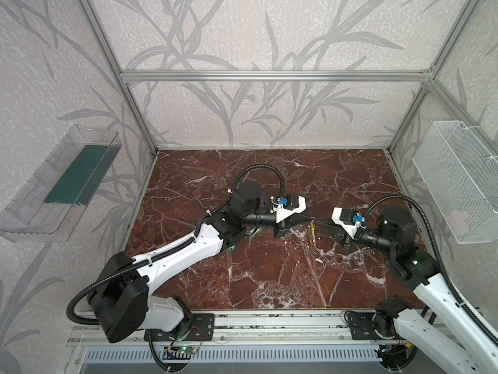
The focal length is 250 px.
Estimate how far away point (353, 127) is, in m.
1.201
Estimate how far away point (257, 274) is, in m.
0.859
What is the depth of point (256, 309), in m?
0.793
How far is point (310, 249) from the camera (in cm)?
91.5
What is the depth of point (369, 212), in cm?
57.0
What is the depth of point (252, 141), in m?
1.255
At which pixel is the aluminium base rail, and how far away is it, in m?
(315, 327), 0.769 m
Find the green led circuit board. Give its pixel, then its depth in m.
(184, 352), 0.713 m
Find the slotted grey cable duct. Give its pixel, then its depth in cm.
(90, 356), 71.2 cm
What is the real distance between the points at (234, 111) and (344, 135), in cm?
55.1
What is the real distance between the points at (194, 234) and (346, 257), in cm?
60.3
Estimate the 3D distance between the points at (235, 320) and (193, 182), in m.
0.576
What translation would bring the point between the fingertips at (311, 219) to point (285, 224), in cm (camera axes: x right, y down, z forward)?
-7.6, 0.2, -5.5
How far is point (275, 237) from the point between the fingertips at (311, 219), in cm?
11.1
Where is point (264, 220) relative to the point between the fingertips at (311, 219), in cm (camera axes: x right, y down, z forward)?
-12.7, -0.6, -4.3
